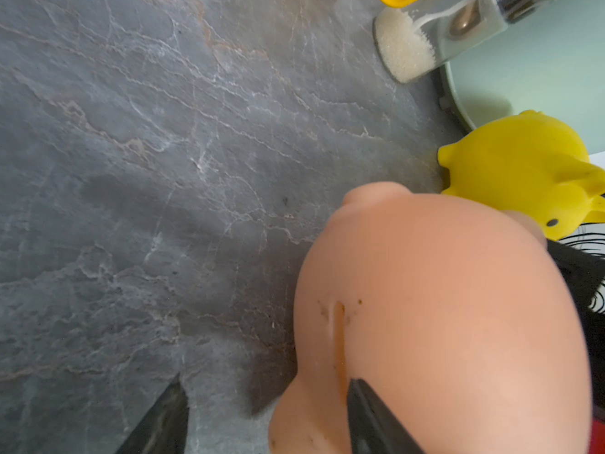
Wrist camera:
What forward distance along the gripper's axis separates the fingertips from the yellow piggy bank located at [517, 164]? That'd be 181 mm.
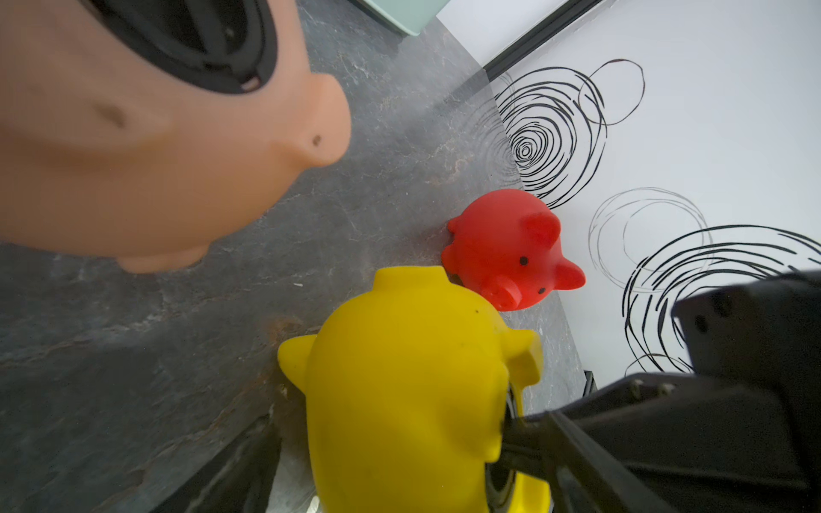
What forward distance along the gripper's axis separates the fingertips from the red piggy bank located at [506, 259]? That'd be 156 mm.
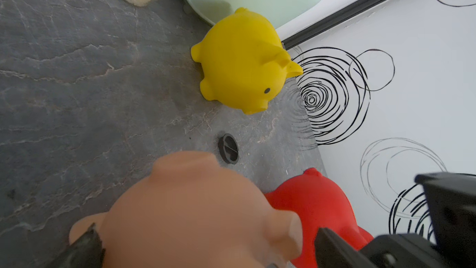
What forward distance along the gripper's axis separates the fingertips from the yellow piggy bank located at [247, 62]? That'd be 183 mm.
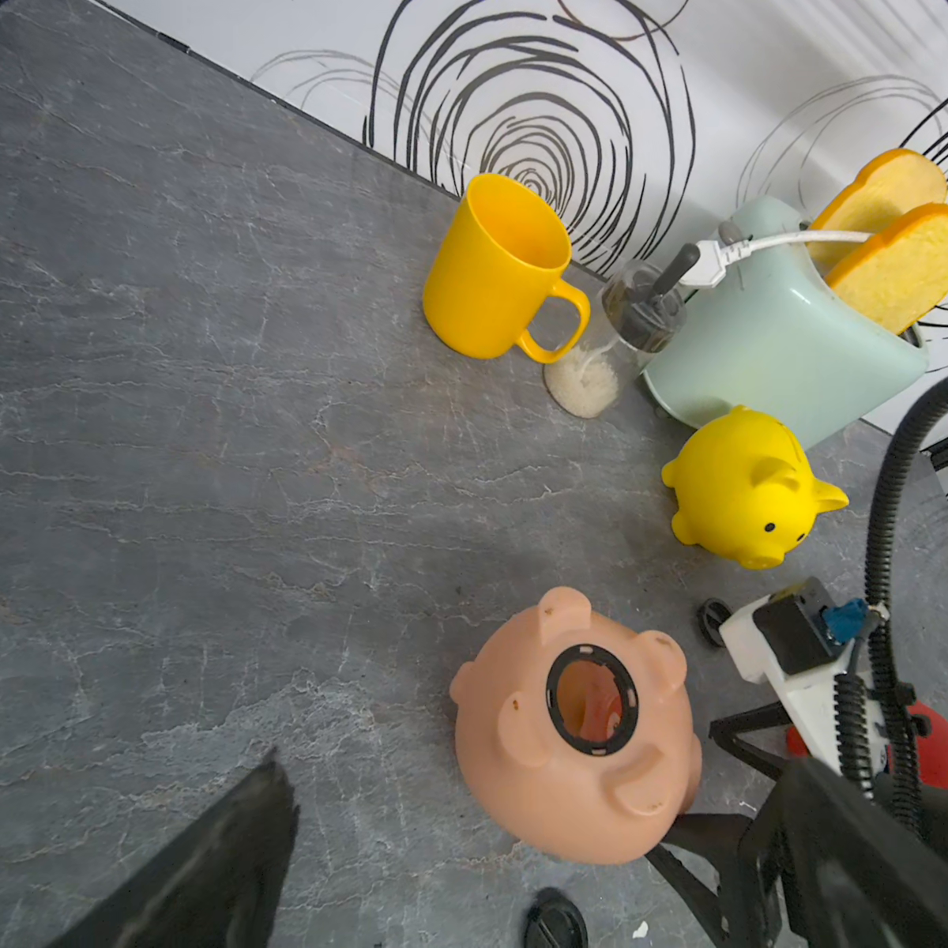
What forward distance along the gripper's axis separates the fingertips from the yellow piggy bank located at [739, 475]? That'd be 291 mm.
